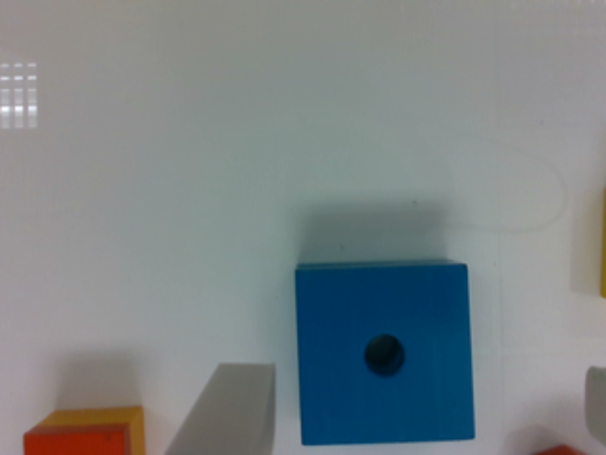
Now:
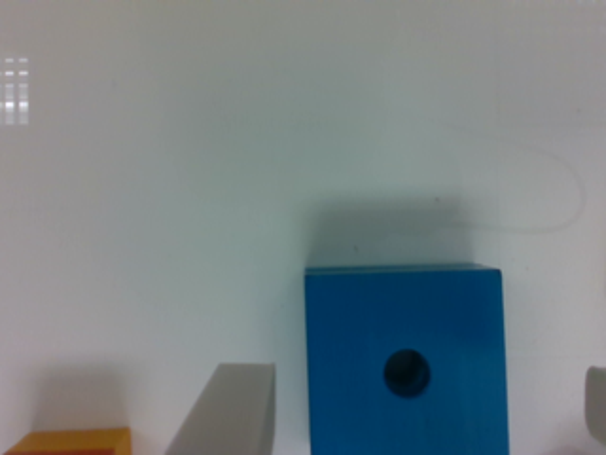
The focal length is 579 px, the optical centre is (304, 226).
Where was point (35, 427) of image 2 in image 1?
[58, 406]
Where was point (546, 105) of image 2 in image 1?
[510, 118]
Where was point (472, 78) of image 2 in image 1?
[444, 95]
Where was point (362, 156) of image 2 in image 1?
[347, 164]
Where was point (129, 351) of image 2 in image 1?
[141, 338]
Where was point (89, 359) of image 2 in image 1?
[106, 345]
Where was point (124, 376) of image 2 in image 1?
[136, 360]
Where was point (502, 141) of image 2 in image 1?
[471, 150]
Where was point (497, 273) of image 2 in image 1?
[463, 268]
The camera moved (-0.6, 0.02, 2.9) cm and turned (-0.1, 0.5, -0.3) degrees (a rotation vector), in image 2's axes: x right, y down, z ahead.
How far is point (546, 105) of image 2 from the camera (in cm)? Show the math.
In image 1: (510, 118)
Lens distortion: small
Without the rotation = (510, 118) rotated by (0.1, -0.5, 0.3) degrees = (505, 118)
Disparity in x = 505 - 546 = -41 px
Pixels from centre = 505 - 304 = 201 px
Depth = (focal length * move right - pixels from centre * move ahead) / disparity = (579 * (-0.6) - 201 * 2.9) / (-41) = (-347.4 - 582.9) / (-41) = -930.3 / (-41) = 22.7 cm
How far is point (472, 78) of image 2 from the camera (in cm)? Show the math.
In image 1: (444, 95)
Lens distortion: small
Without the rotation = (444, 95) rotated by (0.1, -0.5, 0.3) degrees = (439, 95)
Disparity in x = 439 - 472 = -33 px
Pixels from centre = 439 - 304 = 135 px
Depth = (focal length * move right - pixels from centre * move ahead) / disparity = (579 * (-0.6) - 135 * 2.9) / (-33) = (-347.4 - 391.5) / (-33) = -738.9 / (-33) = 22.4 cm
